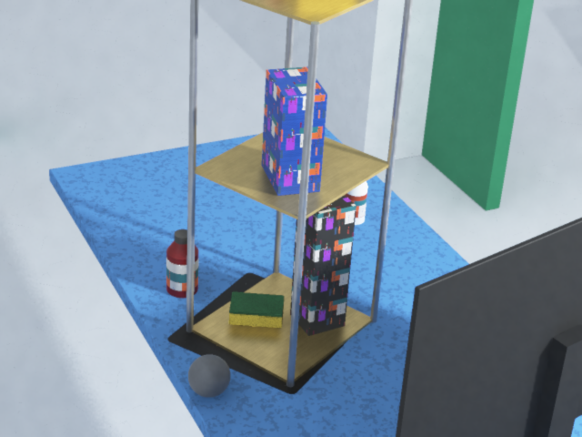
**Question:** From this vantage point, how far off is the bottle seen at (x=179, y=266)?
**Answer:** 210 centimetres

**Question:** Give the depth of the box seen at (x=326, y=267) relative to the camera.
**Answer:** 199 centimetres

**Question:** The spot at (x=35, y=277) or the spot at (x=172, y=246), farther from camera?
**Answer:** the spot at (x=35, y=277)

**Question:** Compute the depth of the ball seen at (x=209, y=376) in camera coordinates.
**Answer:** 186 centimetres

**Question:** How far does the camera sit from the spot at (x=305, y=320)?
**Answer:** 205 centimetres

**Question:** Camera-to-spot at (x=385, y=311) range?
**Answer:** 213 centimetres

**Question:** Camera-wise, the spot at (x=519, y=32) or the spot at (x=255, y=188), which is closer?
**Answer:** the spot at (x=255, y=188)

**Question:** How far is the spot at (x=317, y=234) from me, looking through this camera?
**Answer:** 194 centimetres

